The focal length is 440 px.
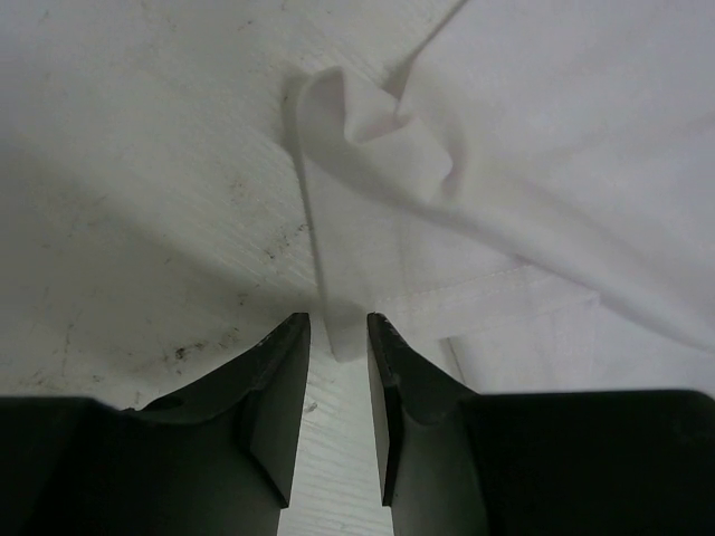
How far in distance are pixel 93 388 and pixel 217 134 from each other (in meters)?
0.086

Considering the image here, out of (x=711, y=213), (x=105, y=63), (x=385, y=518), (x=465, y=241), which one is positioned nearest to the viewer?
(x=385, y=518)

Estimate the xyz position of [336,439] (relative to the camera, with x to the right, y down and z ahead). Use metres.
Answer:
(-0.005, 0.066, 0.174)

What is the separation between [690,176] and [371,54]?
17.3 centimetres

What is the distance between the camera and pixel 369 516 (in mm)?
193

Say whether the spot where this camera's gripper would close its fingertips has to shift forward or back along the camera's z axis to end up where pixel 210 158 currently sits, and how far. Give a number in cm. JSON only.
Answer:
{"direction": "back", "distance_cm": 2.3}

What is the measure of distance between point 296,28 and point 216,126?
0.121ft

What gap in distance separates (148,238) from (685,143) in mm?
230

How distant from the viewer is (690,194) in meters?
0.209

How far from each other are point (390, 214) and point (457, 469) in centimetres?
12.1

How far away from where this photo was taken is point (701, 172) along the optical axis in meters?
0.207

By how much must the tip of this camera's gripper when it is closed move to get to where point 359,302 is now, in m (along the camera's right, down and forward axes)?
(0.008, -0.006, 0.009)

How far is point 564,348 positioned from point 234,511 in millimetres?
185

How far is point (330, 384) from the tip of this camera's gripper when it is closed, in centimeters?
3.0

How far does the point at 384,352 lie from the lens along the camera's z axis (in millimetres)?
103

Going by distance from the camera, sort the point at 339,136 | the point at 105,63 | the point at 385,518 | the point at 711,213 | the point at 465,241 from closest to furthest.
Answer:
1. the point at 385,518
2. the point at 105,63
3. the point at 339,136
4. the point at 465,241
5. the point at 711,213

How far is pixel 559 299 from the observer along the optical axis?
19.7 centimetres

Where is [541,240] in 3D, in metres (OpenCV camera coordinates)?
(0.081, -0.014, 0.183)

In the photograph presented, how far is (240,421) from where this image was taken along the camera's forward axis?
6.7cm

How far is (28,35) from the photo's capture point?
0.343 feet

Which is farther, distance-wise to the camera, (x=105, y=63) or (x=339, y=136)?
(x=339, y=136)

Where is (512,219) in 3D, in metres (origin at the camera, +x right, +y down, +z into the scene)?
(0.065, -0.022, 0.174)

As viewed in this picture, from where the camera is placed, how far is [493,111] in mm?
157

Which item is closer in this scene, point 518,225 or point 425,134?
point 425,134

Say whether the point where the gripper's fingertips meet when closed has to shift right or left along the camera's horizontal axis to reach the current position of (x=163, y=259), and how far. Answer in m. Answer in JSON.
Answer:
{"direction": "left", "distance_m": 0.051}

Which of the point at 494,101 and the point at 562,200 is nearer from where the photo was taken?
the point at 494,101

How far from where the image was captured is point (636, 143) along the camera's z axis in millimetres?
187
